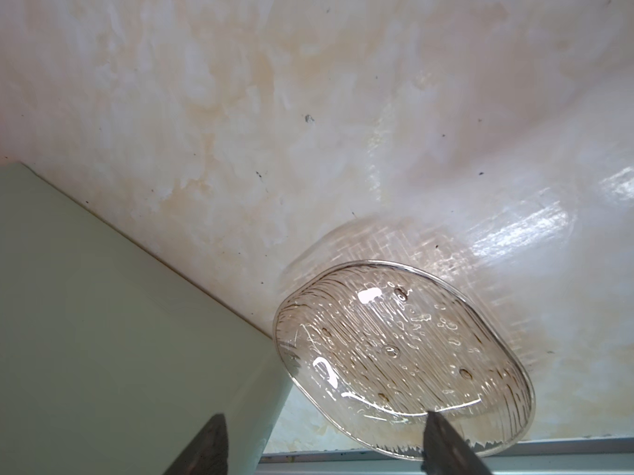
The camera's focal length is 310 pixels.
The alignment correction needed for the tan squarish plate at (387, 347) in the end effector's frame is 4.1 cm to the right and 5.4 cm down.
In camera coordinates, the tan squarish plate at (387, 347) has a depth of 20.5 cm.
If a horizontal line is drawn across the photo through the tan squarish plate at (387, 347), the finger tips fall below it.
